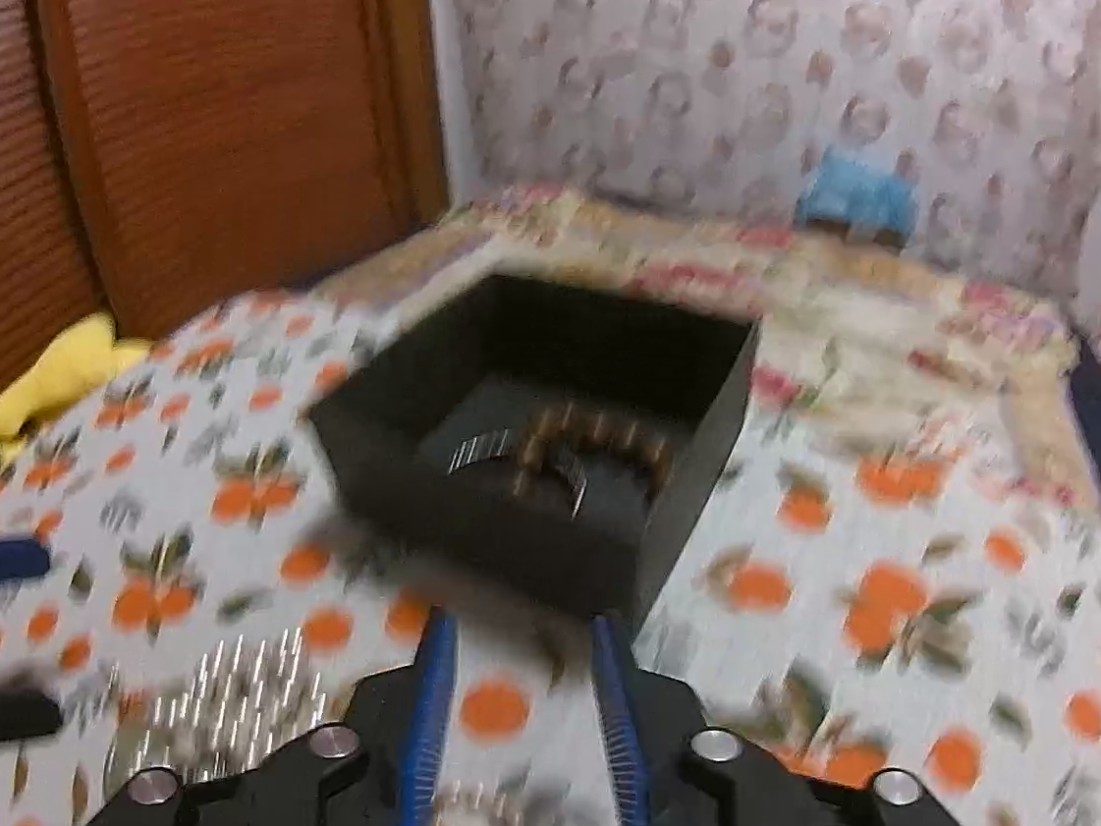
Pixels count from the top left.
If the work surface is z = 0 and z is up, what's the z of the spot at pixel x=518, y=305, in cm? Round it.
It's 4 centimetres up.
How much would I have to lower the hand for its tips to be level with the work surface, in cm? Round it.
The tips are 6 centimetres up.
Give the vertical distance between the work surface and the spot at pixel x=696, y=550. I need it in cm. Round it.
Its height is 0 centimetres.
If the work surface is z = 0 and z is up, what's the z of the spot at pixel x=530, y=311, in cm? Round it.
Its height is 4 centimetres.
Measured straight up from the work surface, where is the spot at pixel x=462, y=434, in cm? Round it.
Its height is 0 centimetres.
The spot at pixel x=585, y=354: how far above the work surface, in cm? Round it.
It's 2 centimetres up.
